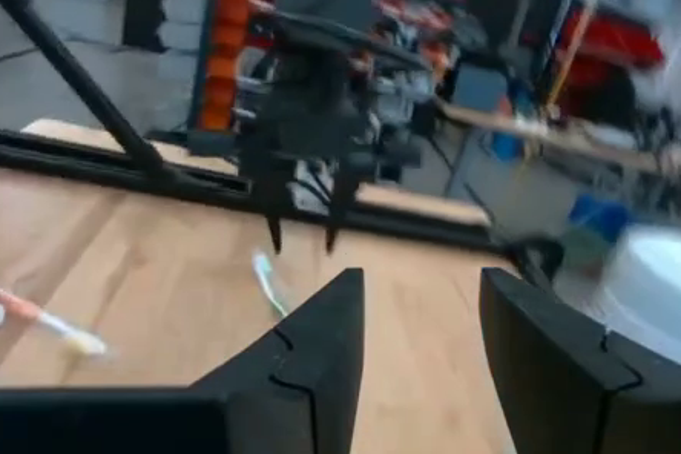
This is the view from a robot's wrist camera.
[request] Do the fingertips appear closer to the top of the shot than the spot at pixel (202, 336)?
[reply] Yes.
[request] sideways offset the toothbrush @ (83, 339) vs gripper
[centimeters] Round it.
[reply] Left by 24 cm.
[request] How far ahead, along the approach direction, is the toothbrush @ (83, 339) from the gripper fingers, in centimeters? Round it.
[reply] 23 cm.
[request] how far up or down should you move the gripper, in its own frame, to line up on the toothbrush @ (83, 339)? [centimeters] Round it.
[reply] Down by 18 cm.
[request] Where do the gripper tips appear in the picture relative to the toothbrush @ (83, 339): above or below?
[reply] Above.
